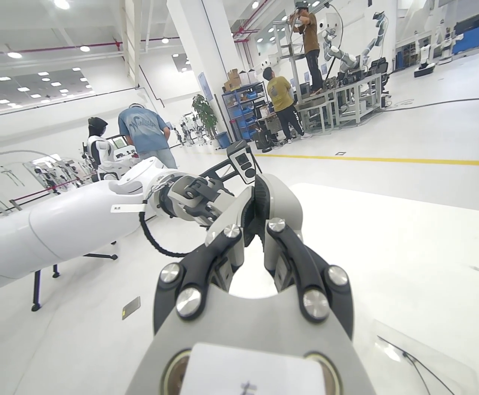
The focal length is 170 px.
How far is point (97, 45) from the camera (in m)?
5.340
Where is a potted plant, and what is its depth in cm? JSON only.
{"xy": [200, 104], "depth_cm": 515.9}
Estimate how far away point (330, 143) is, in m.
3.097
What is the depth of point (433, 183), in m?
1.455
